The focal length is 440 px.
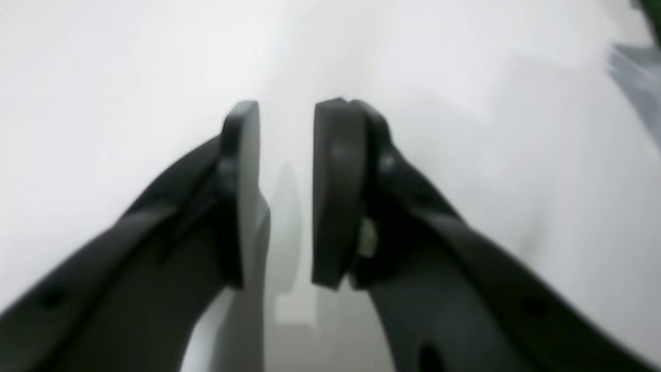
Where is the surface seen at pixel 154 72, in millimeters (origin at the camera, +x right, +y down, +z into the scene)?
(-64, -41, 151)

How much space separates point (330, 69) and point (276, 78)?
0.022 m

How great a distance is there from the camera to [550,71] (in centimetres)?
20.1

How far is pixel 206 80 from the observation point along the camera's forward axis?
15.6 cm

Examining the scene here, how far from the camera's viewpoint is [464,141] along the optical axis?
0.608 feet

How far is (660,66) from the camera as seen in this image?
219 mm

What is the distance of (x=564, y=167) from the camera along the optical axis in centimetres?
19.9

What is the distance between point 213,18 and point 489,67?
0.119m

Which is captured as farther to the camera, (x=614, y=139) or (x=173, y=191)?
(x=614, y=139)

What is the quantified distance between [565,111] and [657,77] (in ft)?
0.195

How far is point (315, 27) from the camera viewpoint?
0.170 metres

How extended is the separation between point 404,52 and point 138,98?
0.350 ft

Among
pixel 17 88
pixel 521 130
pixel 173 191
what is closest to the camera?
pixel 173 191

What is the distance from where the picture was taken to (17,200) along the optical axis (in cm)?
13.7

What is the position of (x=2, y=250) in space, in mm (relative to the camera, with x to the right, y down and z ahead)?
(-107, 21, 135)

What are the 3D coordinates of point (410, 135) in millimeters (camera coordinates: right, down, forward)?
(32, -21, 178)

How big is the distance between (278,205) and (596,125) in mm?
152

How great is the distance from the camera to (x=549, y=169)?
196 mm

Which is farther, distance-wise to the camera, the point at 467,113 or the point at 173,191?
the point at 467,113

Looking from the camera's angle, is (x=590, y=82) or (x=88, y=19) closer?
(x=88, y=19)

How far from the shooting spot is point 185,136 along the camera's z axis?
15.3 cm

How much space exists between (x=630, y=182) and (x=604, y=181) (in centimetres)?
1.5

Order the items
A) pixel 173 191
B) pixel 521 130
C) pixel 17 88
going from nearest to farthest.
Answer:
pixel 173 191, pixel 17 88, pixel 521 130
